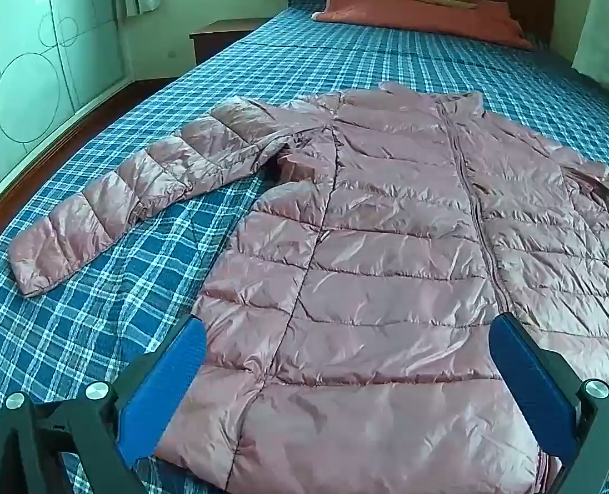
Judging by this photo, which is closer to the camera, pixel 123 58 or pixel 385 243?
pixel 385 243

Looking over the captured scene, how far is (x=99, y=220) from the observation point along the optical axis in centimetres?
37.7

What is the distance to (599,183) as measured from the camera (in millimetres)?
405

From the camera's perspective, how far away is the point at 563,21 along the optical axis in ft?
3.846

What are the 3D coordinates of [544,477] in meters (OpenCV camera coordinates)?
(0.159, 0.168, 0.153)

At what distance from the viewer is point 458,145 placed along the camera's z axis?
487mm

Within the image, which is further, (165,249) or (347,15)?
(347,15)

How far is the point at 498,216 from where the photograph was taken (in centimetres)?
37.6

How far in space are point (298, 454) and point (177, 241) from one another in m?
0.263

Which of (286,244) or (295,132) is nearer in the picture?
(286,244)

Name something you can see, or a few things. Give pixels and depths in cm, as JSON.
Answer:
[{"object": "blue plaid bedsheet", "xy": [88, 307], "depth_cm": 30.5}, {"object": "shiny pink quilted puffer jacket", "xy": [377, 285], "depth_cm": 31.3}]

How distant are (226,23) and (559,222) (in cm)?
208.5

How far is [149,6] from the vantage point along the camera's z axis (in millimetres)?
1694

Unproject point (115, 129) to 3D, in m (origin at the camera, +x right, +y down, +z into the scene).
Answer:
(-0.378, -0.219, 0.566)

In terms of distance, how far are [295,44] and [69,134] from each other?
5.995 ft

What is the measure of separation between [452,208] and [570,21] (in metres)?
1.847

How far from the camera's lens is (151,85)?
7.501 ft

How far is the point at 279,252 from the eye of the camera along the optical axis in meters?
0.341
